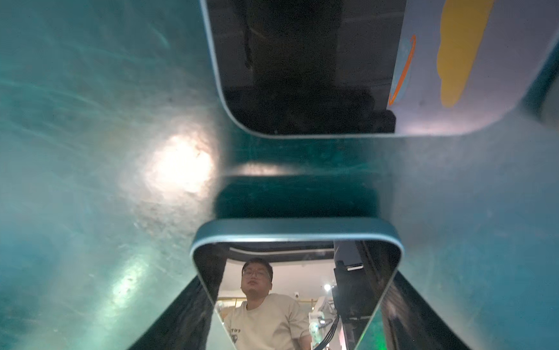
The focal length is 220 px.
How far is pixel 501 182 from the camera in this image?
2.74 inches

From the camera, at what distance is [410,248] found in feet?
0.30

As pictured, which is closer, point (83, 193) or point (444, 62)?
point (444, 62)

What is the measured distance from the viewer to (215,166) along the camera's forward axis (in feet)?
0.23

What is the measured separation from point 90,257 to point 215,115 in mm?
94

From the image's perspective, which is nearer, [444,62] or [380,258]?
[444,62]

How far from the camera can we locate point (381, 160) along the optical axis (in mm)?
66

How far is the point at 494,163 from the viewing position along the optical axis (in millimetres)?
65

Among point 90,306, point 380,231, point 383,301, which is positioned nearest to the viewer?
point 380,231

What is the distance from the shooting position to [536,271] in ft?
0.33

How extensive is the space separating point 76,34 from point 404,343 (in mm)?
131

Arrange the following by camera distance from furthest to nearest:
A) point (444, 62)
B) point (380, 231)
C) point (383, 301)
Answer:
point (383, 301)
point (380, 231)
point (444, 62)

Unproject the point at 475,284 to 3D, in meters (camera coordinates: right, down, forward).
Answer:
(0.097, 0.050, 0.107)

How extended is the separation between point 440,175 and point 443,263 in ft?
0.17

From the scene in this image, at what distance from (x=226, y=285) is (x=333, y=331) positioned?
56mm

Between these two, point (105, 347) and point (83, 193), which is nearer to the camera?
point (83, 193)

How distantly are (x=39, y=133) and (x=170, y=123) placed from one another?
4.0cm

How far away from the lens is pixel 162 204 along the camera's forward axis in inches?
3.24

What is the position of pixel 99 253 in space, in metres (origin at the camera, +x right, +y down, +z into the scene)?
(-0.078, 0.032, 0.103)

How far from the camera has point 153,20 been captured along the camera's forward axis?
4.7 centimetres

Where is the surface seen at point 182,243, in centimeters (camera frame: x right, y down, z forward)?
(-4.1, 2.6, 9.6)

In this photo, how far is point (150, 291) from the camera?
0.12 metres
